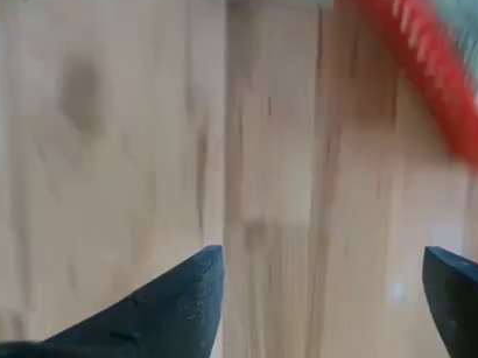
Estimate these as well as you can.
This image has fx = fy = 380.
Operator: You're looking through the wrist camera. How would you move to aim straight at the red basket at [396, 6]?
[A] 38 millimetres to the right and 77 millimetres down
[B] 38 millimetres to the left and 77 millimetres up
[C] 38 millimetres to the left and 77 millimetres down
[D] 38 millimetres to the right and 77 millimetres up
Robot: D
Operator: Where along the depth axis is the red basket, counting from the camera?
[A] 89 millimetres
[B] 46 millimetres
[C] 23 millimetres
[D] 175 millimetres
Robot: D
